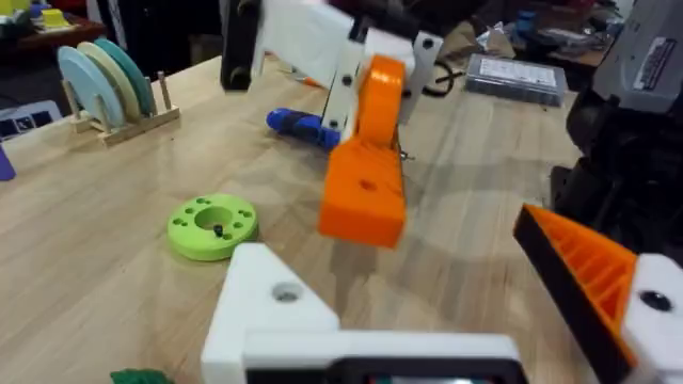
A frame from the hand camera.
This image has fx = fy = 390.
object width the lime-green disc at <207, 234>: 8.6 cm
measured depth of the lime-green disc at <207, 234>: 37.9 cm
